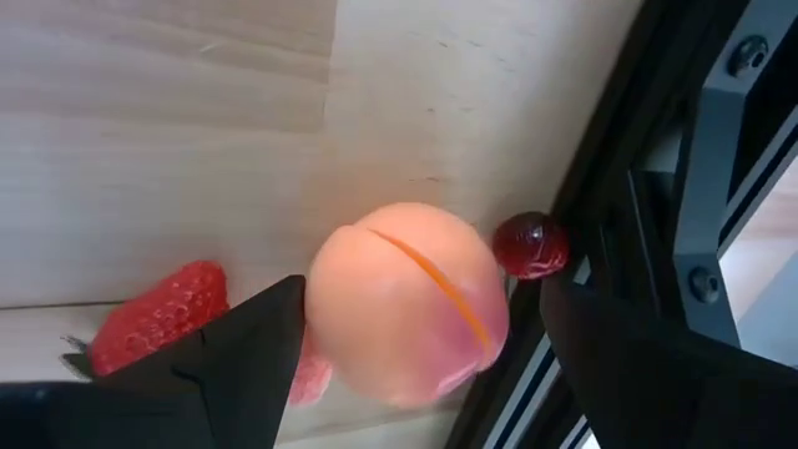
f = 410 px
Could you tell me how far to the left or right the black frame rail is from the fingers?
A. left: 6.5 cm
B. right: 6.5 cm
B
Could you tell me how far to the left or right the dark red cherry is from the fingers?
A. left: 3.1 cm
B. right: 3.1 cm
B
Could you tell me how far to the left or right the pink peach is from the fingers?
left: 0.9 cm
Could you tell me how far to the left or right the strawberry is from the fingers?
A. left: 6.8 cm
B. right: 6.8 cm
A
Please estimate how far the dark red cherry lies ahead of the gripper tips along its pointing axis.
2.0 cm
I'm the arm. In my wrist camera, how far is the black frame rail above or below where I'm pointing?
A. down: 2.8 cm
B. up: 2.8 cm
B
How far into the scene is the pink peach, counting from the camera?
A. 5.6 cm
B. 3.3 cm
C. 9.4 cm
C
